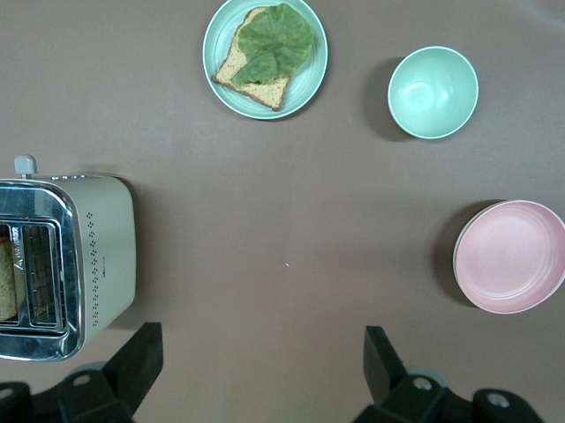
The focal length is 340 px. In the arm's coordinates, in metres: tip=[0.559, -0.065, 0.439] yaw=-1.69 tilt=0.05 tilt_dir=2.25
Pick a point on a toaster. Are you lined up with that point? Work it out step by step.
Toaster: at (67, 228)
Where the gripper would land: (287, 220)
Gap right in the picture ≈ -0.276 m
Gap up in the picture ≈ 0.019 m (measured in the arm's xy plane; from this camera angle, the point appears below the landing spot)
Picture right, in the arm's axes = (cos(yaw), sin(yaw)) = (cos(-1.69), sin(-1.69)) = (-0.119, -0.993)
Picture up, in the arm's axes = (-sin(yaw), cos(yaw)) = (0.993, -0.119)
Move = gap right * picture right + gap up * picture up = -0.276 * (-0.119, -0.993) + 0.019 * (0.993, -0.119) = (0.052, 0.272) m
Target = tip + move = (0.559, -0.065) + (0.052, 0.272) = (0.611, 0.207) m
Length of the move = sqrt(0.052^2 + 0.272^2) = 0.277 m
Lined up (within 0.02 m)? 0.277 >= 0.02, so no
